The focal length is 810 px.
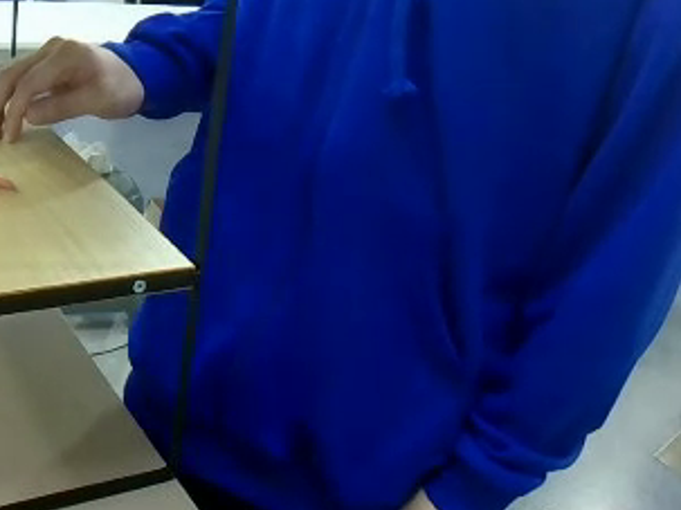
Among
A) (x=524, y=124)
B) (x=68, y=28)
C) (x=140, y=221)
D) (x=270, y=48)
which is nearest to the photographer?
(x=524, y=124)

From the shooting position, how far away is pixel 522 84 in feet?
1.475

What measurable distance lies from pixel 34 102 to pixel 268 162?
0.666ft

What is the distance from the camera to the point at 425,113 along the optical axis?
0.481 meters

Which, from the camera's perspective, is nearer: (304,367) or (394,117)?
(394,117)

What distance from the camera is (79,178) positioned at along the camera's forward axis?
1.784 ft

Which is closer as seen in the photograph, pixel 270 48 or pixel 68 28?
pixel 270 48

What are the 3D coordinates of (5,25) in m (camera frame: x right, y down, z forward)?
(-0.805, -0.587, 1.831)

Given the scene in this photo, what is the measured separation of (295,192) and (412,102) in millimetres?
109

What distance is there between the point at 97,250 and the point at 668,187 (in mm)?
328

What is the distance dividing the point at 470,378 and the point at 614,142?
0.587ft

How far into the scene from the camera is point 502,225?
48.1 cm

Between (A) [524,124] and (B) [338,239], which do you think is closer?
(A) [524,124]

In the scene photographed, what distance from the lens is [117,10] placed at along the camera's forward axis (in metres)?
2.234

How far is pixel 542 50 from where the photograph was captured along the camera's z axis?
1.448 ft

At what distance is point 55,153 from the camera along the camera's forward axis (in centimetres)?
58.3

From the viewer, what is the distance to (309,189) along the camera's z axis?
53.6 cm

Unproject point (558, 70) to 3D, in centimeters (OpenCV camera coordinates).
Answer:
(12.5, -10.5, 44.2)

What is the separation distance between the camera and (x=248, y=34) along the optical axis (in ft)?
1.833

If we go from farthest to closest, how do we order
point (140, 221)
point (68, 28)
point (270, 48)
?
point (68, 28), point (270, 48), point (140, 221)

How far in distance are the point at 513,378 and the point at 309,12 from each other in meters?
0.268

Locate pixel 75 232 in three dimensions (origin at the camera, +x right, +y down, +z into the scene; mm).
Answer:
(-158, -15, 466)

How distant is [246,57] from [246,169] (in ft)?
0.264
